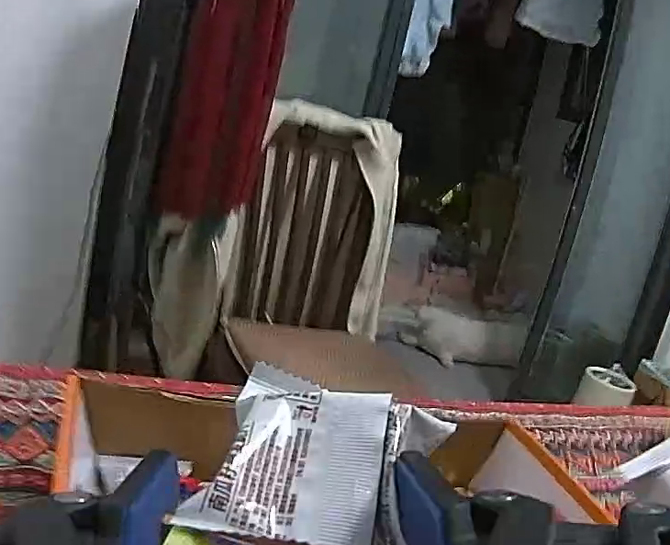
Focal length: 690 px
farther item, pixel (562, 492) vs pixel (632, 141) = pixel (632, 141)
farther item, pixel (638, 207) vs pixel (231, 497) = pixel (638, 207)
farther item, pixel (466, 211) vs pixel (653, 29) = pixel (466, 211)
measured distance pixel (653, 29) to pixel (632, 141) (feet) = 1.5
